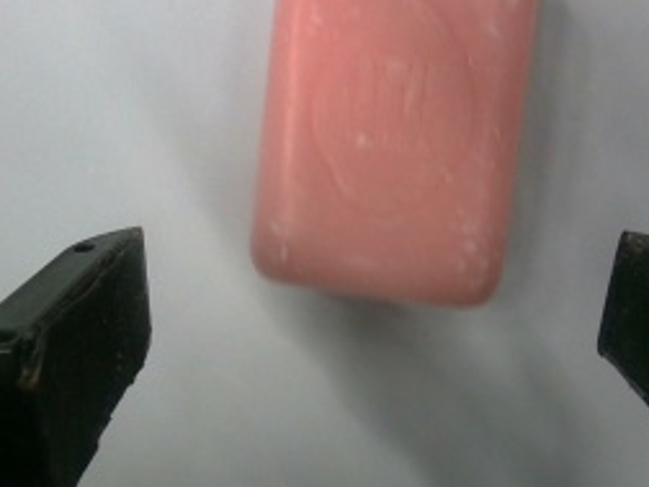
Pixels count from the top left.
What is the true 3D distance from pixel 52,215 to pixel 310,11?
8.9 cm
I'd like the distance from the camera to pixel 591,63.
13.4 cm
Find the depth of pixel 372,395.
14.7 cm
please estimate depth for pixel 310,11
10.9 cm
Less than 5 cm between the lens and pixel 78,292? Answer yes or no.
no
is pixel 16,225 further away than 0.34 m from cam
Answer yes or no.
no
